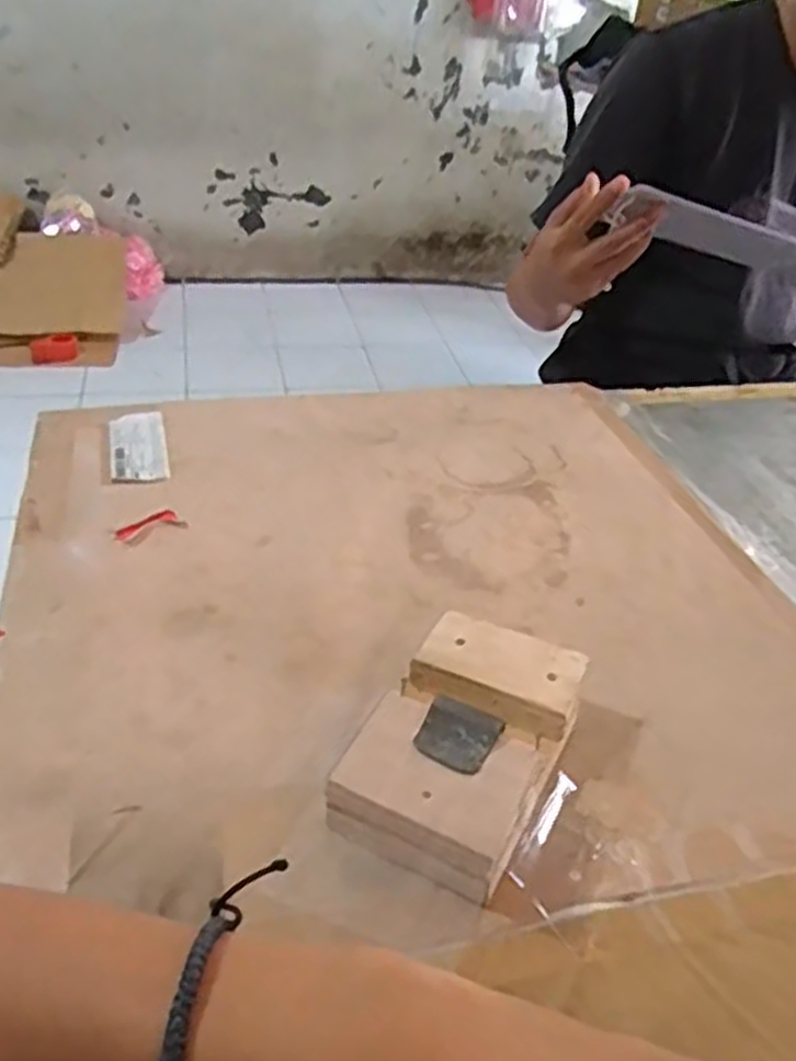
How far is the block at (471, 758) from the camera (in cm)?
38.3
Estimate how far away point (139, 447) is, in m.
0.607
